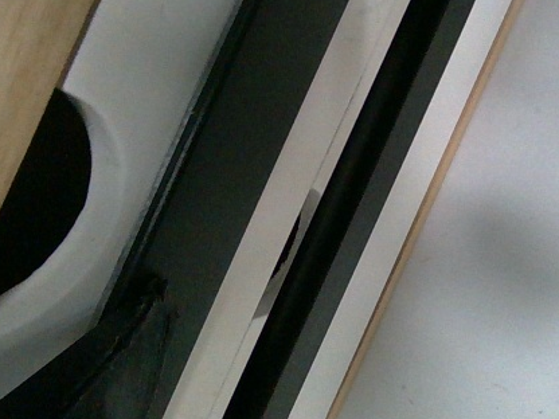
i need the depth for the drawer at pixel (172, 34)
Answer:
roughly 0.086 m
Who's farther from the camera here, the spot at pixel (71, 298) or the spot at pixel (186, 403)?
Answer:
the spot at pixel (186, 403)
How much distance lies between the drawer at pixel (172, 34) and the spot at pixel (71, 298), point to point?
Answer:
roughly 0.048 m
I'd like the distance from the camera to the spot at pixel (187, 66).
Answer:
roughly 0.090 m
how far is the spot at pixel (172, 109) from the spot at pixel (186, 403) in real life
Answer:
roughly 0.074 m
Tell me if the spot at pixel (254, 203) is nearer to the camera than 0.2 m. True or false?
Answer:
true
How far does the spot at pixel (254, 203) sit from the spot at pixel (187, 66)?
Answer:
roughly 0.033 m
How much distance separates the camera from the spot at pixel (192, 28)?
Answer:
roughly 0.088 m
